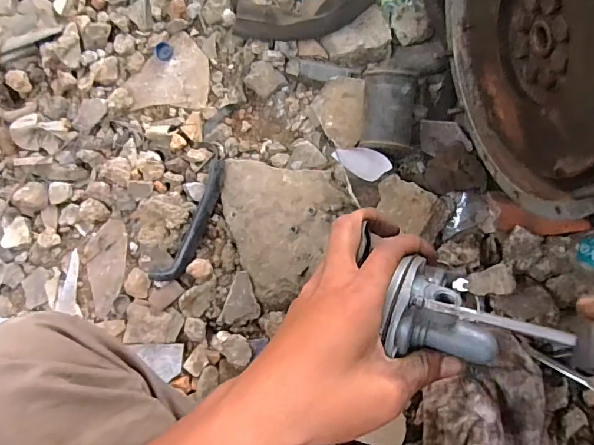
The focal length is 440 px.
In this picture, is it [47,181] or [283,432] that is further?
[47,181]

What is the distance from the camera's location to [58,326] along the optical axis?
0.318 m

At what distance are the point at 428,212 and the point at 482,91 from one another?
0.176 meters

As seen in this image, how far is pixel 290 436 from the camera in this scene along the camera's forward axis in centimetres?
22.3

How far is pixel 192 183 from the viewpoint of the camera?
27.50 inches

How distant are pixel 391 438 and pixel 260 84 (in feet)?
1.802

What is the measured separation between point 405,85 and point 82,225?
21.25 inches

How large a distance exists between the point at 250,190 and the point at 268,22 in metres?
0.265

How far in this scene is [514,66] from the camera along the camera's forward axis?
460 mm

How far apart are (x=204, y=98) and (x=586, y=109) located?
546mm

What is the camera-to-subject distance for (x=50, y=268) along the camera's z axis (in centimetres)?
70.9

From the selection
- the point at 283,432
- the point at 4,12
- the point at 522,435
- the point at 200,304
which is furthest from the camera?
the point at 4,12

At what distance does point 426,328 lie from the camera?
26.1 centimetres

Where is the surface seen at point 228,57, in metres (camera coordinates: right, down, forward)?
(-0.113, -0.277, 0.715)

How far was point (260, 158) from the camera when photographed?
69.3 cm

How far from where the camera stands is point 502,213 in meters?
0.591

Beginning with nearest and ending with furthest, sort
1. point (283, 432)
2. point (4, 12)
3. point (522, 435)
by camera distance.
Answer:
point (283, 432) < point (522, 435) < point (4, 12)

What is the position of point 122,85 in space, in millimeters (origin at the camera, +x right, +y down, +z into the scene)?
(-292, -233, 735)

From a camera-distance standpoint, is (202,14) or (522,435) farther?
(202,14)

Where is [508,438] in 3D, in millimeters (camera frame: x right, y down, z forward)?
(265, 267, 551)

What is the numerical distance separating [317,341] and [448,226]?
43.8 cm

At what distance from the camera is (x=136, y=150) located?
2.376 feet

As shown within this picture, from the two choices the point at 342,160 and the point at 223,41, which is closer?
the point at 342,160
